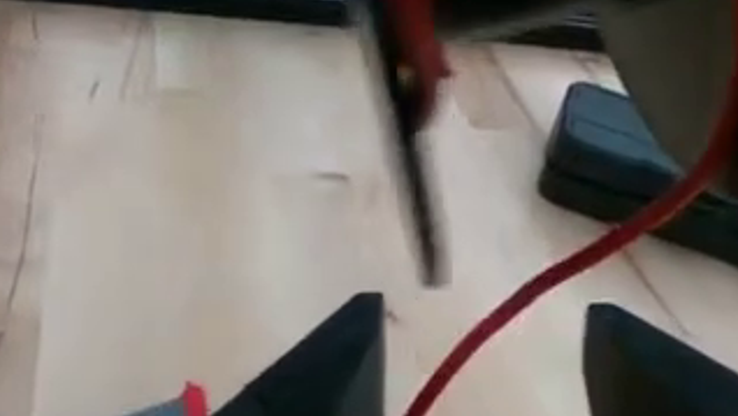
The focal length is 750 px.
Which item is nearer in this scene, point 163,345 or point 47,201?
point 163,345

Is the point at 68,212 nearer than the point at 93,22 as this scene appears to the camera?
Yes

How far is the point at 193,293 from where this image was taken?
0.297 meters

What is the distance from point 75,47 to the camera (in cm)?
42.5

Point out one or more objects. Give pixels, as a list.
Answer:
- red cord (604,254)

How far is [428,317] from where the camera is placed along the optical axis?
31.1cm

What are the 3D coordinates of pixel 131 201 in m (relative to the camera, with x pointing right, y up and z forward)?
(-0.103, 0.003, 0.334)

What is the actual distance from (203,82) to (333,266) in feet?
0.516

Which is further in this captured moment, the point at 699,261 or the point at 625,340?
the point at 699,261

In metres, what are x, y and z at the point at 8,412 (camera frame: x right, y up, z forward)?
(-0.113, -0.064, 0.243)

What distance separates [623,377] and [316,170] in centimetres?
29.9

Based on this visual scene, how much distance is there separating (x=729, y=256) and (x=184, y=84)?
1.002 ft

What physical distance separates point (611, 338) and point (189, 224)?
26.1 cm

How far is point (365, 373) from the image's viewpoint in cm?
8.4

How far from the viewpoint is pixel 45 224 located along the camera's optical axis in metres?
0.312

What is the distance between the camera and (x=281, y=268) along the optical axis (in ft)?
1.041

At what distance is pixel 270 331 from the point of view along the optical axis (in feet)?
0.949

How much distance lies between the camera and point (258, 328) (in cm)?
29.0
